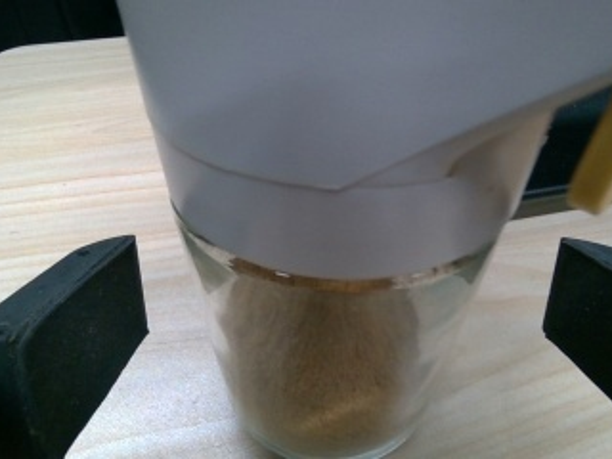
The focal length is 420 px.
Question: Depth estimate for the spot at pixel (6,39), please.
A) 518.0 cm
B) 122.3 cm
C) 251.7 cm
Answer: B)

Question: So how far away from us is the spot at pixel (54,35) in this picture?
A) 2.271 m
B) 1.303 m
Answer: B)

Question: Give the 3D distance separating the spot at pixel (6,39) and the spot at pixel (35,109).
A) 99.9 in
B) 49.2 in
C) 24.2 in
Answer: B)

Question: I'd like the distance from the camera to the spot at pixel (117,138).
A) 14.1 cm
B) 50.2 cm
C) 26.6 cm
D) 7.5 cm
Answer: C)

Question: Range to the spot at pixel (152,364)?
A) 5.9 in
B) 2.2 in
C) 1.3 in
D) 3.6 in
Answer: A)

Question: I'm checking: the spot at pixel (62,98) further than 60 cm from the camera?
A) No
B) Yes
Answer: A)

